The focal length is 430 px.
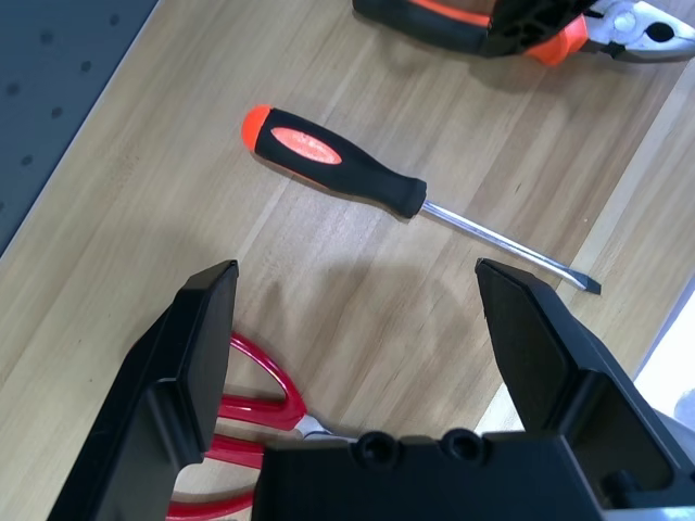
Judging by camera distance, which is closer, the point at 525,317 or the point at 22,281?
the point at 525,317

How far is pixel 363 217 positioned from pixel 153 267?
0.109 metres

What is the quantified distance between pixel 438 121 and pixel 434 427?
0.488ft

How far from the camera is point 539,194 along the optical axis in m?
0.204

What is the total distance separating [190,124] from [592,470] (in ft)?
0.701

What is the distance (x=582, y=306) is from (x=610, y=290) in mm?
15

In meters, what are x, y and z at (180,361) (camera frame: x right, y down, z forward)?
(-0.032, 0.019, 0.081)

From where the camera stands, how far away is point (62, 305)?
21.7cm

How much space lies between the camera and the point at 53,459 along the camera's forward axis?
0.219 meters

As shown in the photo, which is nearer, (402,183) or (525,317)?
(525,317)

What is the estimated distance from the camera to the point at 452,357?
205mm

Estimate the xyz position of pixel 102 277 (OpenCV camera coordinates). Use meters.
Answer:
(-0.126, 0.007, 0.217)

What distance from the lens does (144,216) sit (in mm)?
216

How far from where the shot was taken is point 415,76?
0.684 feet

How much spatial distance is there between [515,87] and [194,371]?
0.196 m

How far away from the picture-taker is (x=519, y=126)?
205 millimetres

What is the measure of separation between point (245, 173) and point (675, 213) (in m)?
0.207

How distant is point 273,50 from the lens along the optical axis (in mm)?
211

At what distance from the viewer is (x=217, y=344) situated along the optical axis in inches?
4.15

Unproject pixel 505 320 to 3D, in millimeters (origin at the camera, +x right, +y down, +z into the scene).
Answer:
(43, 16, 116)

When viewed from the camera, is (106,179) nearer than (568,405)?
No
